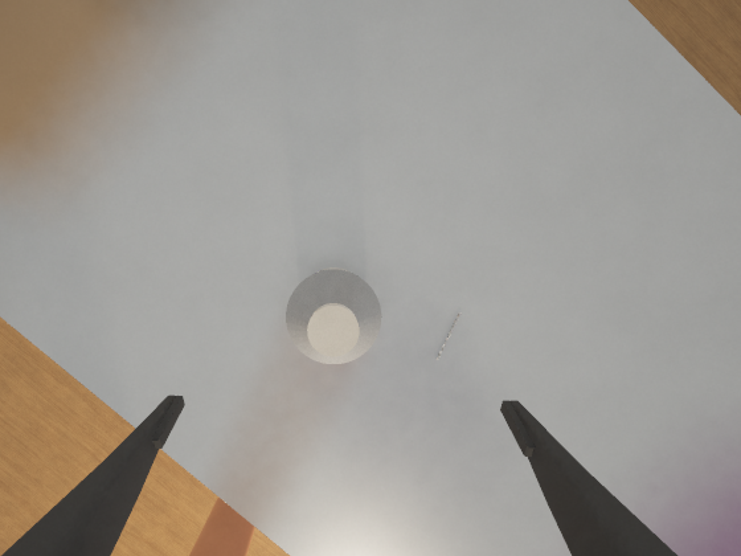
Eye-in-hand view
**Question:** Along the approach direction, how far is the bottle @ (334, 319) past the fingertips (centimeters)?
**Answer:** Along the tool axis, the bottle @ (334, 319) sits beyond the tool tip by 9.9 cm.

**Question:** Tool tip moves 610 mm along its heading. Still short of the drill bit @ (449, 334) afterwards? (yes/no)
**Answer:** No

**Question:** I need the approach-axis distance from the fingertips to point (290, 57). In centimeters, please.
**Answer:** Moving straight along its axis, the tool tip reaches the level of point (290, 57) after 34.9 cm.

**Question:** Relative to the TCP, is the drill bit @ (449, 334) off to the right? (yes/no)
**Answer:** Yes

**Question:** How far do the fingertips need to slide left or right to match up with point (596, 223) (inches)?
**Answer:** The left-right offset of point (596, 223) with respect to the end effector is 10.1 in right.

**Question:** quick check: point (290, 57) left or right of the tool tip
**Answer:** In this image, point (290, 57) sits on the gripper's left.

